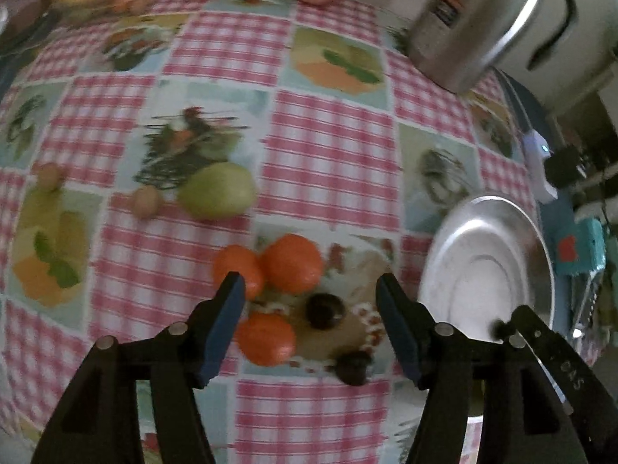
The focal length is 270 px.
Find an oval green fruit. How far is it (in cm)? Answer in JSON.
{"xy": [222, 189], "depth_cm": 15.9}
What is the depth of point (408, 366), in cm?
7.0
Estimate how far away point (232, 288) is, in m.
0.097
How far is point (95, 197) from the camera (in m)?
0.164
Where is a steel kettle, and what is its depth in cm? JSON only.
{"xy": [472, 39], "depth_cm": 21.9}
